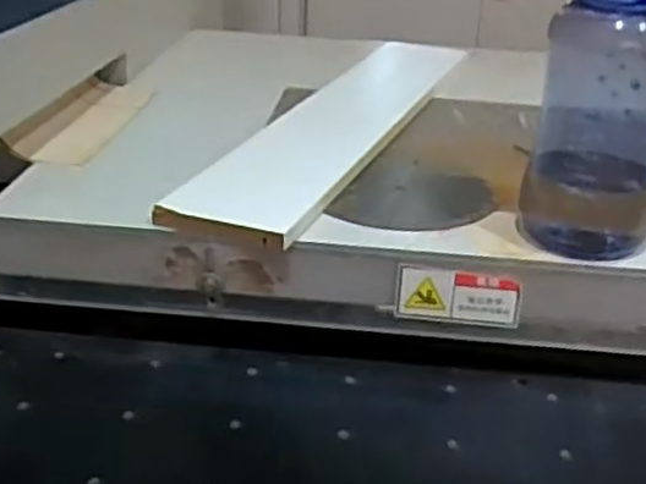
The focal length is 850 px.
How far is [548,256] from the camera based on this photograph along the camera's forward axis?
67.4 cm

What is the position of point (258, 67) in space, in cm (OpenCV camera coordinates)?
(-8.9, -24.1, 117.5)

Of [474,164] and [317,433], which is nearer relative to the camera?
[317,433]

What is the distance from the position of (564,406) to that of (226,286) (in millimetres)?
292

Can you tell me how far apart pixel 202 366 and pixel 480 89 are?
20.72 inches

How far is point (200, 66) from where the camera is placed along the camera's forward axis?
1176 mm

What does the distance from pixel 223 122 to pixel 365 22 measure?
5.164 feet

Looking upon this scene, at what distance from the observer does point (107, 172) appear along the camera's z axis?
80.1 centimetres

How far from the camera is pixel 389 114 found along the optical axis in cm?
96.7

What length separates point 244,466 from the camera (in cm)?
60.8

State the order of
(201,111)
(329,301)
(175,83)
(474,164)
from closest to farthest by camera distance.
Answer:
(329,301) → (474,164) → (201,111) → (175,83)

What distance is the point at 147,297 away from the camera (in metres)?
0.733

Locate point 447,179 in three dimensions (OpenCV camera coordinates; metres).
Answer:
(0.120, -0.061, 0.816)

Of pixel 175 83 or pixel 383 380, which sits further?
pixel 175 83

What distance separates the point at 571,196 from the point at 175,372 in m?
0.355

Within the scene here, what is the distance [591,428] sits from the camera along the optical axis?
65.3cm

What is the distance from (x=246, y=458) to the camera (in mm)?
614

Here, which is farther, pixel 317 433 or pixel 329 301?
pixel 329 301

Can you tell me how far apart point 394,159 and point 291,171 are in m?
0.115

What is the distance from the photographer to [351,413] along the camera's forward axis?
0.666 meters

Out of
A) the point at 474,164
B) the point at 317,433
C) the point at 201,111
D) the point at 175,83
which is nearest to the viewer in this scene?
the point at 317,433

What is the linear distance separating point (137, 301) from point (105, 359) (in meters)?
0.056

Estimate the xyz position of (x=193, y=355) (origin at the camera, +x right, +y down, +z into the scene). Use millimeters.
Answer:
(-111, 98, 736)
